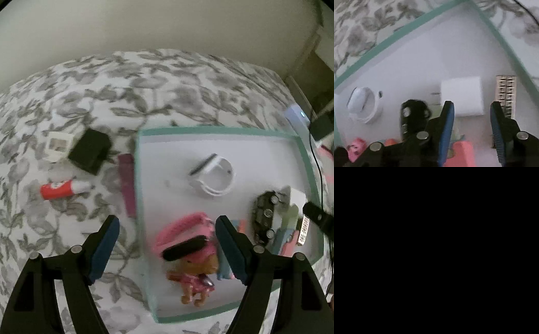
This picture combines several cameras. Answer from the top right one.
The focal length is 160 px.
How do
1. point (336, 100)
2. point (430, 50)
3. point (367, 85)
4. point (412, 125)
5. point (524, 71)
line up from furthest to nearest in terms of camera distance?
point (336, 100), point (367, 85), point (430, 50), point (412, 125), point (524, 71)

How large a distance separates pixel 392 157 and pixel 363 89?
0.539 feet

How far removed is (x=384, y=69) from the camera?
0.234 meters

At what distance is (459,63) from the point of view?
0.637 feet

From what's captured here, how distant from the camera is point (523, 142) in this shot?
65 millimetres

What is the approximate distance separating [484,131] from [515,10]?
0.169 m

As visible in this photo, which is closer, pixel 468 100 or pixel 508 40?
pixel 468 100

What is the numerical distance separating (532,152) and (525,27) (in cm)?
17.7

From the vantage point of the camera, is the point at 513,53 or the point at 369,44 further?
the point at 369,44

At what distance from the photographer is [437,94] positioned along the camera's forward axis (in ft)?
0.643

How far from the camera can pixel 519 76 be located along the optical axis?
162 mm

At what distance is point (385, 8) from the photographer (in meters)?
0.259

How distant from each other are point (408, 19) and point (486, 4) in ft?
0.424

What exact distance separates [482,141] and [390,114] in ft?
0.411

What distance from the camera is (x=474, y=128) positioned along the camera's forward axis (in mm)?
171

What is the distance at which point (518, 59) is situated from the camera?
0.468ft

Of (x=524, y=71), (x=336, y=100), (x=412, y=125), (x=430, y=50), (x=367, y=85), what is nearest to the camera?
(x=524, y=71)

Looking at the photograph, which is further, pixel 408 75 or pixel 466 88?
pixel 408 75

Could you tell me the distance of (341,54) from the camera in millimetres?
286

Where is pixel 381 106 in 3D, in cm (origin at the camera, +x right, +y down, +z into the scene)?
(-8.0, 3.5, 21.8)

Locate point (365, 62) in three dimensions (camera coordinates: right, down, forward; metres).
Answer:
(-0.114, -0.029, 0.231)

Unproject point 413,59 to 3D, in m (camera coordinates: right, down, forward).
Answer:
(-0.034, -0.033, 0.219)

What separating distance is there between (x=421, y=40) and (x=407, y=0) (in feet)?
0.315
